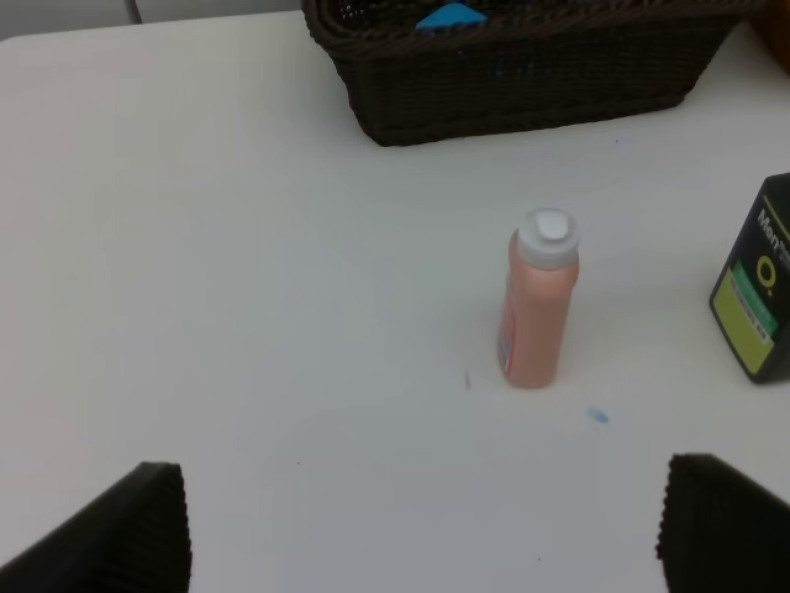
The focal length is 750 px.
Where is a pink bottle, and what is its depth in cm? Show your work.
Location: (544, 247)
Endpoints: (507, 294), (569, 302)
Size in pixels = √((569 − 507)² + (302 − 294)²) = 63 px
True size ≈ 3.1 cm
Distance from the camera = focal length × true size ÷ size in pixels = 750 × 3.1 ÷ 63 = 36.9 cm
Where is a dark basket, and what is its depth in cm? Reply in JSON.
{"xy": [547, 62], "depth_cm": 51.3}
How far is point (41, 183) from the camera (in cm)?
55.4
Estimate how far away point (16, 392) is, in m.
0.436
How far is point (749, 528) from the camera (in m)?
0.095
